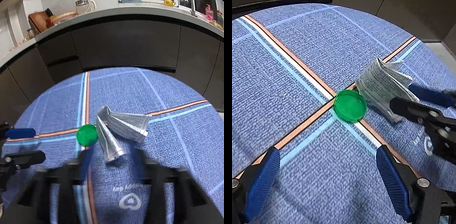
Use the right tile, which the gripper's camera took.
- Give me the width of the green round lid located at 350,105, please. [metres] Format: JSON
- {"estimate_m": 0.040}
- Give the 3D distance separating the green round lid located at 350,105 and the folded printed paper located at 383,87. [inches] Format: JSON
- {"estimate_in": 1.7}
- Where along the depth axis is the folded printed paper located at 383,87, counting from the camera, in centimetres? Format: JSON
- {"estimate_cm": 17.9}
